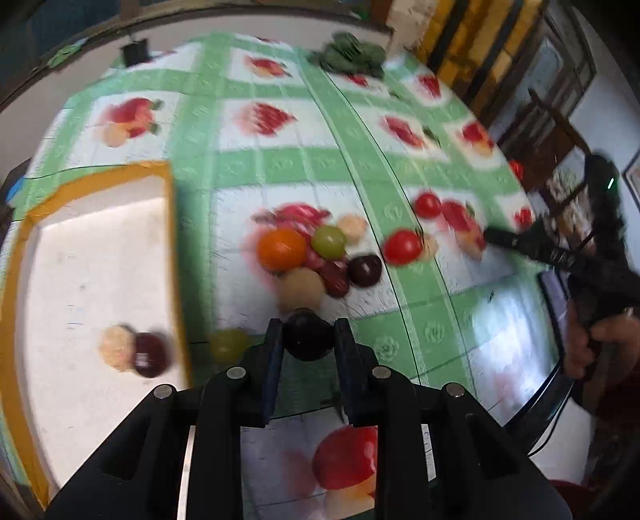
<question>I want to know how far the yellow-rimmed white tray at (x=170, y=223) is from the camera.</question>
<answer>That's 0.141 metres.</answer>
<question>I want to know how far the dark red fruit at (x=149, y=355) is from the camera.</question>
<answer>That's 0.118 metres.</answer>
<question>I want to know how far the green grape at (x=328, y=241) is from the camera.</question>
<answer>That's 0.182 metres.</answer>
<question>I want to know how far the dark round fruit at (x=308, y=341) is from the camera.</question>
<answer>That's 0.113 metres.</answer>
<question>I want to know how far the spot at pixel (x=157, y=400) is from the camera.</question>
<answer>That's 0.058 metres.</answer>
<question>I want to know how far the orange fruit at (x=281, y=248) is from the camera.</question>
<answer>That's 0.161 metres.</answer>
